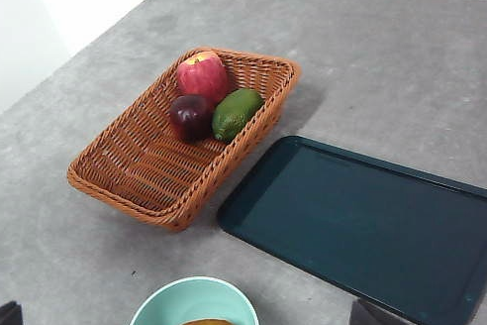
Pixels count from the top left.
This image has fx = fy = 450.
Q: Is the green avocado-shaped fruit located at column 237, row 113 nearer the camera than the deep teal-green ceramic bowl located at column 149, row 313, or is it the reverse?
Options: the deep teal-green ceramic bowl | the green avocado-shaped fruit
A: the deep teal-green ceramic bowl
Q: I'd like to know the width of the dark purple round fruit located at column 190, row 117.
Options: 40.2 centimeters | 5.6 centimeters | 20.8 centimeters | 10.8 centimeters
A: 5.6 centimeters
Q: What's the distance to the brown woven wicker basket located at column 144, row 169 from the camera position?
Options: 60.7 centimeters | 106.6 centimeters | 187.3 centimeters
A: 60.7 centimeters
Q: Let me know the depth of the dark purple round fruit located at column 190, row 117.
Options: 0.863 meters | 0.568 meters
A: 0.568 meters
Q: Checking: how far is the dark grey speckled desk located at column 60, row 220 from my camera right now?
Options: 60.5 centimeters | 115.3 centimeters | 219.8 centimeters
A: 60.5 centimeters
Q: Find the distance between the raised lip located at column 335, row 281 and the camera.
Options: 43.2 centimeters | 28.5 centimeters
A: 43.2 centimeters
